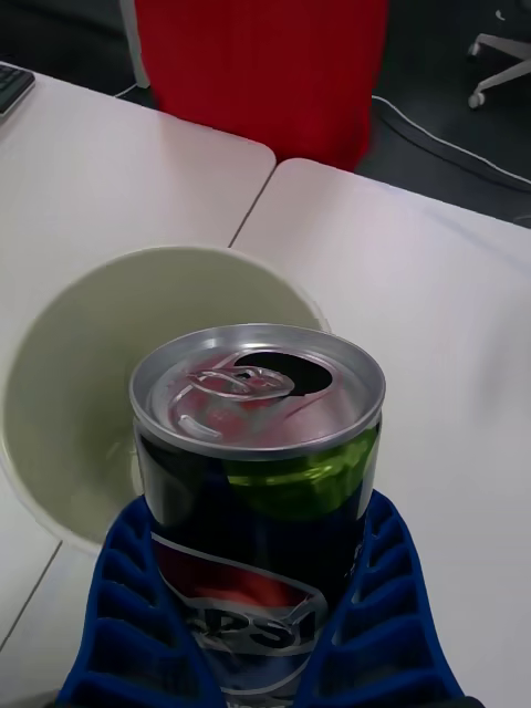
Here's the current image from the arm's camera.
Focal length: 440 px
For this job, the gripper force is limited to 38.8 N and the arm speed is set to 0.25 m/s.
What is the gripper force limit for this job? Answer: 38.8 N
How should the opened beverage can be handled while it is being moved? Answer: Keep it upright and grip gently.
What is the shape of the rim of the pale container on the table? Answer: The rim of the container is round.
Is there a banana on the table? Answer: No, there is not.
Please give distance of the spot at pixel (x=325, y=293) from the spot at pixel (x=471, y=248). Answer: 231 mm
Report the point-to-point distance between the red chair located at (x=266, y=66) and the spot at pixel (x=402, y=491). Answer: 549 mm
